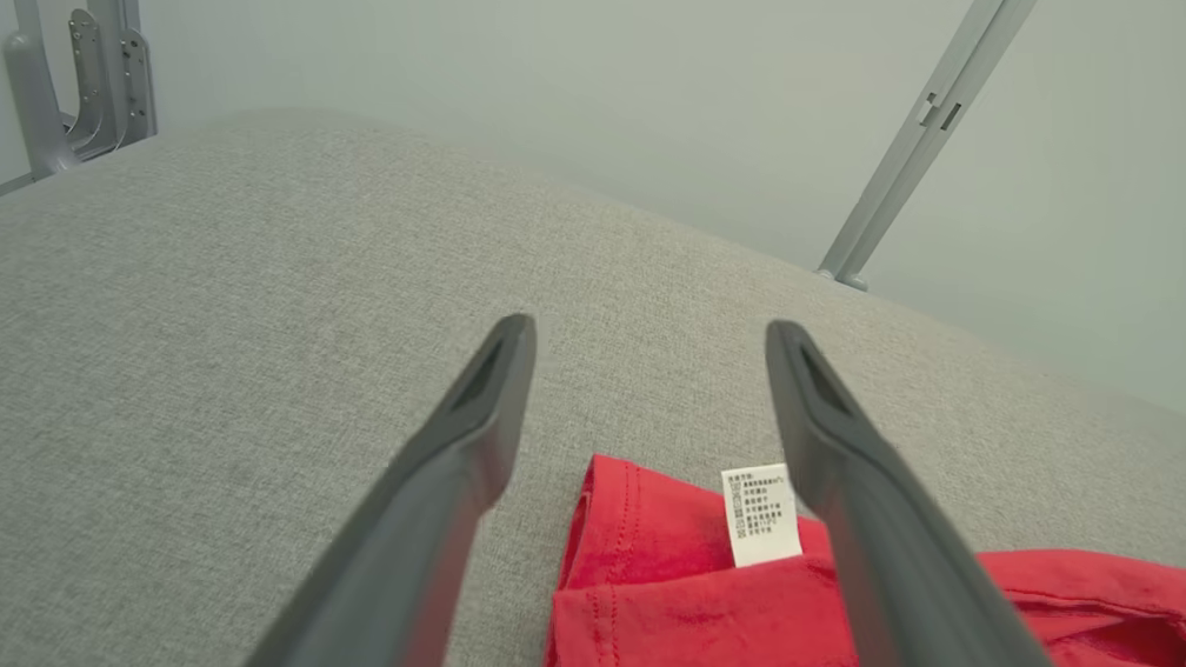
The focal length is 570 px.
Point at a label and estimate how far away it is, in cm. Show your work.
Location: (759, 514)
Edge pixels: (755, 466), (769, 561)
Apparent size = √((769 - 755)² + (561 - 466)²) = 96 px
Real size ≈ 3.2 cm
Depth = focal length × real size / apparent size = 570 × 3.2 / 96 = 19.0 cm
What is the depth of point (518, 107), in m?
0.699
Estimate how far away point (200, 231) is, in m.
0.273
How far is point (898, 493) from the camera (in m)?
0.070
